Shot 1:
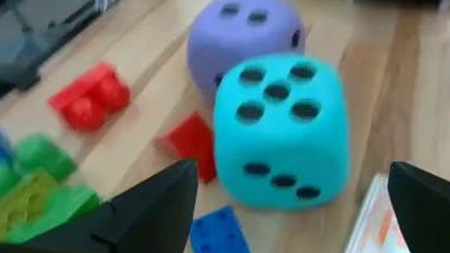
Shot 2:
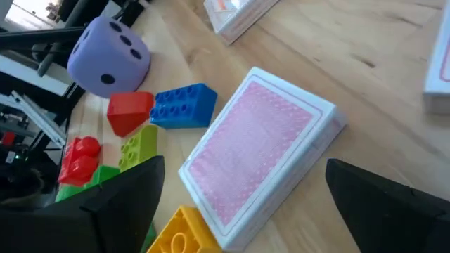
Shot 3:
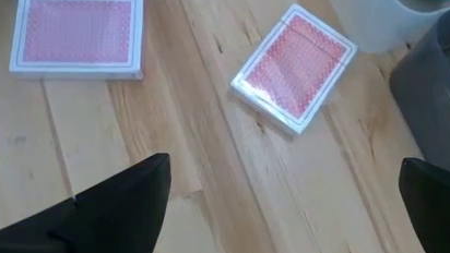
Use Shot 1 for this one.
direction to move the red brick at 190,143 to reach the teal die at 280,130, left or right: right
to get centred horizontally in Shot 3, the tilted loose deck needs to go left.
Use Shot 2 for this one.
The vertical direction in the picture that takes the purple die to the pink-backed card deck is down.
